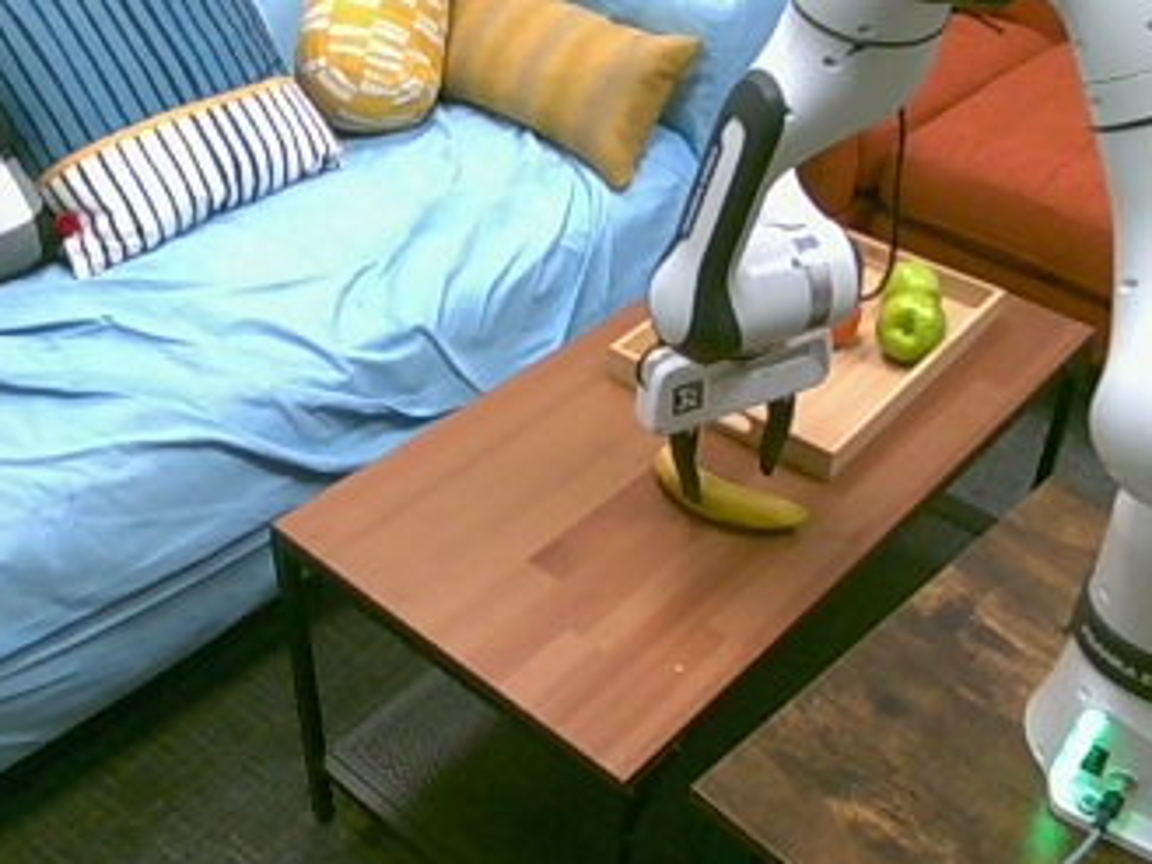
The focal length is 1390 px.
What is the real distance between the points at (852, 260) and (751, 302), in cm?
10.5
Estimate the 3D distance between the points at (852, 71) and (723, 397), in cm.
40.0
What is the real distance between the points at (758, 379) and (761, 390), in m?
0.014
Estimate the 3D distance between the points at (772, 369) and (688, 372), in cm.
9.6
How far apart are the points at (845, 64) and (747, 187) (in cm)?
11.3
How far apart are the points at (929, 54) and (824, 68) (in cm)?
7.5
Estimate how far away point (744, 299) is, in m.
1.083
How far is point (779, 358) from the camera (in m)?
1.300
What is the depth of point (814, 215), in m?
1.151
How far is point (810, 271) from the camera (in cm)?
111.5
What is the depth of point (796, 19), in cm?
98.3
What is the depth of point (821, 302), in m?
1.122
